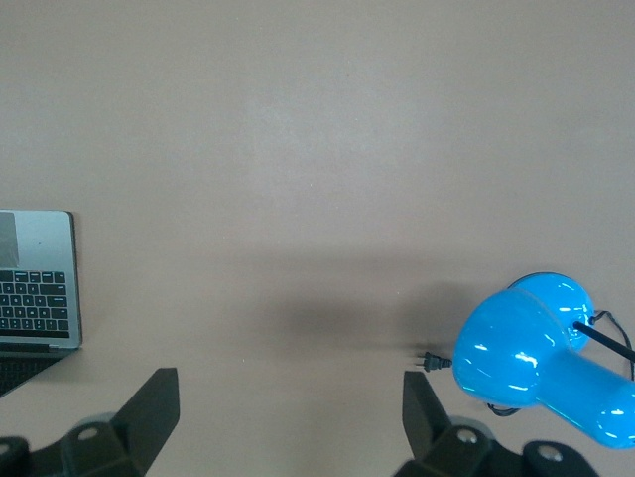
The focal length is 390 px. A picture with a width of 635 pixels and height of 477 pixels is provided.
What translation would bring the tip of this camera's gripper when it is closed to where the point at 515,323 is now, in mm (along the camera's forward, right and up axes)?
(175, 184, -14)

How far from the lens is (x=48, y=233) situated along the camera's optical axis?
1.839ft

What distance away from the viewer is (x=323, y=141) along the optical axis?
1.767ft

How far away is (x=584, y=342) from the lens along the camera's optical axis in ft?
1.81

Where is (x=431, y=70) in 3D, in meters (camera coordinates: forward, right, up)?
(0.521, 0.152, 0.232)

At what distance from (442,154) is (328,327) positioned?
29.8 centimetres

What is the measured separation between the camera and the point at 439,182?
0.54 metres

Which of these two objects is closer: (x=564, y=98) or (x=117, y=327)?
(x=564, y=98)

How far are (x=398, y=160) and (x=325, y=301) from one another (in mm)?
228

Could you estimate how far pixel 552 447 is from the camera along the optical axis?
9.7cm

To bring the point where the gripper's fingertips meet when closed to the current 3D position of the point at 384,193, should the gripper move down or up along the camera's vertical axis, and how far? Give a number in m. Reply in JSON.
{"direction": "up", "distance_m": 0.126}

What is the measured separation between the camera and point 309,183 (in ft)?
1.79

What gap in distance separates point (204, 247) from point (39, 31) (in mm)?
377

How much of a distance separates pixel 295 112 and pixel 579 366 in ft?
1.43

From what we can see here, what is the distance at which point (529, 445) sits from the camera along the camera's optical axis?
99 mm

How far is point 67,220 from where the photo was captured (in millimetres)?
557

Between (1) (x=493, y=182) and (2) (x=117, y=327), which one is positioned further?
(2) (x=117, y=327)

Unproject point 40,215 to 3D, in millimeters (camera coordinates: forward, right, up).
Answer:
(558, -411, 36)

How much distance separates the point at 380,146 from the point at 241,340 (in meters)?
0.35

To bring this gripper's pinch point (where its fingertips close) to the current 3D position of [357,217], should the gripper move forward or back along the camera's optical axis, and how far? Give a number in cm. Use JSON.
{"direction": "forward", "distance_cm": 38.8}

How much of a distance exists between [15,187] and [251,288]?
0.38 metres

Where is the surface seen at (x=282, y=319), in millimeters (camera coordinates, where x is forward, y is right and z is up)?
(575, -56, -119)

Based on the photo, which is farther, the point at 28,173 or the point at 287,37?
the point at 28,173

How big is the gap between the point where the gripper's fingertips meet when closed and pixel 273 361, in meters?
0.44

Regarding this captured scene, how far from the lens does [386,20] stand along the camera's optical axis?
51.4cm
